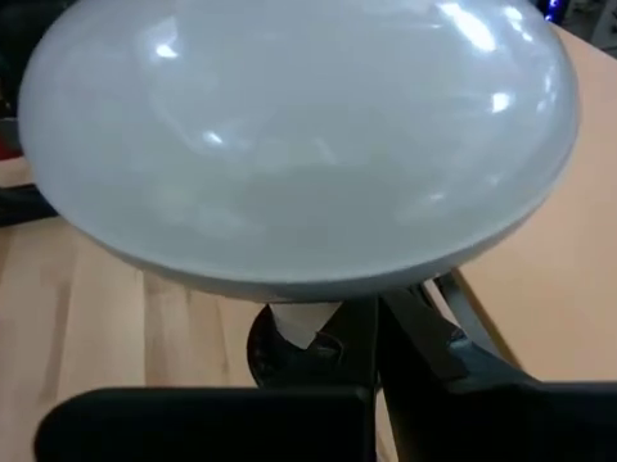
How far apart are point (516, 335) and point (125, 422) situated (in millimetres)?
536

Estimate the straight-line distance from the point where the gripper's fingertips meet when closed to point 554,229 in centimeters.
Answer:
61.2

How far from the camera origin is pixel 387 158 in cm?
8.5

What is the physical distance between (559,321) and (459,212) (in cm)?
52.1

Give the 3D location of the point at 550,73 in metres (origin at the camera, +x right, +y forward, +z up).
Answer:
(0.057, 0.093, 0.037)

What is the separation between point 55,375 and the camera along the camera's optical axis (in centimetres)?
47.7

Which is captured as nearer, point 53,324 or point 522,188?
point 522,188

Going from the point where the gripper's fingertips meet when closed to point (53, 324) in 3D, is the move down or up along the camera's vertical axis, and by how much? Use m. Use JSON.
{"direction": "down", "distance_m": 0.093}

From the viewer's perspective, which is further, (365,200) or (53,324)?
(53,324)

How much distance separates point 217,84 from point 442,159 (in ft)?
0.169

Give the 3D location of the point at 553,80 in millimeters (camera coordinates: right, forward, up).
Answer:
(58, 93, 36)

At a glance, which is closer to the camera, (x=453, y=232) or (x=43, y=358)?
(x=453, y=232)

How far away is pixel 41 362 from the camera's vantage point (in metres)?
0.491

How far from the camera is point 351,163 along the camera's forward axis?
0.086 m

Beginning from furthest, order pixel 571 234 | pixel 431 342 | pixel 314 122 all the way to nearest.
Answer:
pixel 571 234 > pixel 314 122 > pixel 431 342

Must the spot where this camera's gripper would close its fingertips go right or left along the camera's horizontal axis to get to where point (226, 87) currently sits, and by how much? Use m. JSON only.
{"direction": "left", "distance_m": 0.038}

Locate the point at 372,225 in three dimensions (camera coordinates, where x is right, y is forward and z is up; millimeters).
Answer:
(13, 82, 1)

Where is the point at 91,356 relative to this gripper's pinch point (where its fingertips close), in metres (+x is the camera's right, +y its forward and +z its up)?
(-0.261, 0.382, -0.122)

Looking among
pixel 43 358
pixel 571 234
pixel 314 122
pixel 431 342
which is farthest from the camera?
pixel 571 234

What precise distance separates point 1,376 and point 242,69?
53.5cm

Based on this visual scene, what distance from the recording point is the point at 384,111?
3.48 inches

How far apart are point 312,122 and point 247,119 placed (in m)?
0.014

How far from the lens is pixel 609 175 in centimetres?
69.0

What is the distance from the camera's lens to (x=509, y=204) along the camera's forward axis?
84 millimetres

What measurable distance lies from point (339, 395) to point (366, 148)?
0.196 feet

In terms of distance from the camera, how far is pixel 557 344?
1.569 feet

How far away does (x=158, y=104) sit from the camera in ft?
0.303
